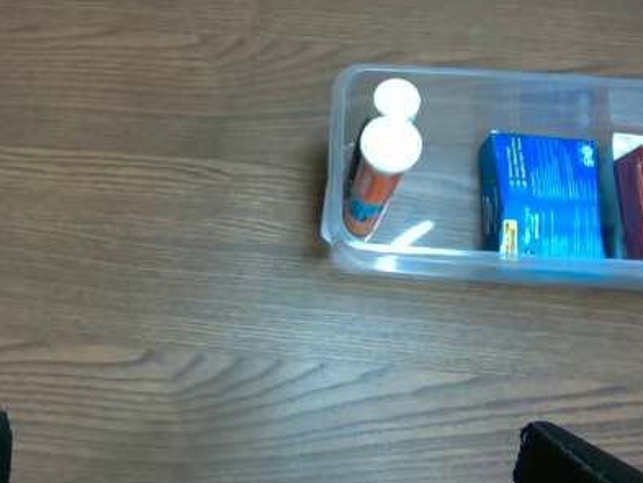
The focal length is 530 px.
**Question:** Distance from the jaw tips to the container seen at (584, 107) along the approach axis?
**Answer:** 31.7 cm

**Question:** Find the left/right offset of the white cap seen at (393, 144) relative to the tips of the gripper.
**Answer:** 7.4 cm right

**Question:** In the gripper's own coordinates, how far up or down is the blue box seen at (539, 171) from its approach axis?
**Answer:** 5.0 cm down

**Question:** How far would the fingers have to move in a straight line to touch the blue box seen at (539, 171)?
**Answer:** 39.0 cm

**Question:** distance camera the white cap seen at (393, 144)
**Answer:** 29.8 cm

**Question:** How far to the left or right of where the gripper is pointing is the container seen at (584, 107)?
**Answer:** 23.2 cm right

